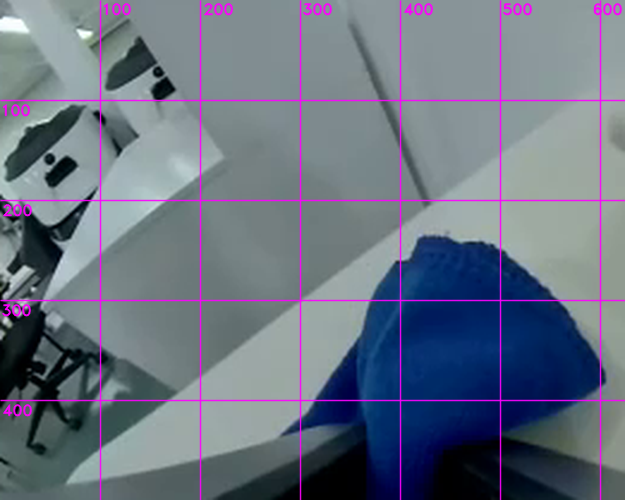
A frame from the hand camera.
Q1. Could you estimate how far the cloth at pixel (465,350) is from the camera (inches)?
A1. 3.7 inches

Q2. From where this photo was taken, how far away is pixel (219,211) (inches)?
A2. 21.3 inches

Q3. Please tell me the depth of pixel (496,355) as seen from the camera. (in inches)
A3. 3.6 inches

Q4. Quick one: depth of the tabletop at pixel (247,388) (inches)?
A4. 7.1 inches

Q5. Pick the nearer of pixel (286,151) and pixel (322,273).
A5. Pixel (286,151)

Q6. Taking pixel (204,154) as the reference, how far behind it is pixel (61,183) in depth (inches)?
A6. 43.8 inches

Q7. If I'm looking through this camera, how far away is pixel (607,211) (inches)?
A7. 5.3 inches

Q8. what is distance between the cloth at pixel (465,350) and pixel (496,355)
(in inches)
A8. 0.4 inches

